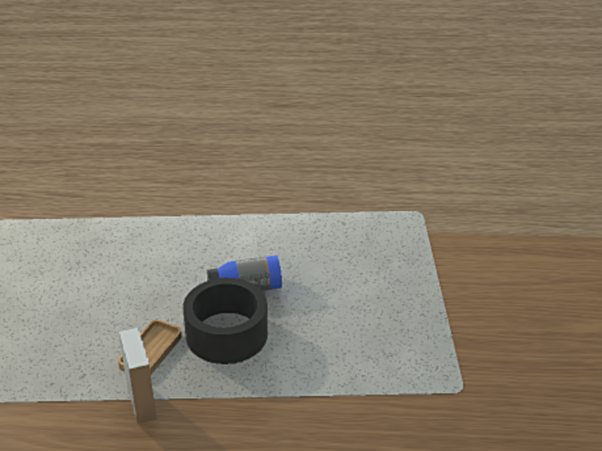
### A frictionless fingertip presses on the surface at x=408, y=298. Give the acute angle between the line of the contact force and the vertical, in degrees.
approximately 0°

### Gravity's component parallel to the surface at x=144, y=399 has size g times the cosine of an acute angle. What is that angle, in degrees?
approximately 0°

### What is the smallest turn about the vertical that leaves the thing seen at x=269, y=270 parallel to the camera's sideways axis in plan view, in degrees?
approximately 13°

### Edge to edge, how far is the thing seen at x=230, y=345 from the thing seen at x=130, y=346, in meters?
approximately 0.07m

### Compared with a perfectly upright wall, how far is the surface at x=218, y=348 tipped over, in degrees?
approximately 0°

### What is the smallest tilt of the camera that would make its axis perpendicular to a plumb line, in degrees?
approximately 37°

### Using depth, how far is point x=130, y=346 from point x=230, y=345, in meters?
approximately 0.13m

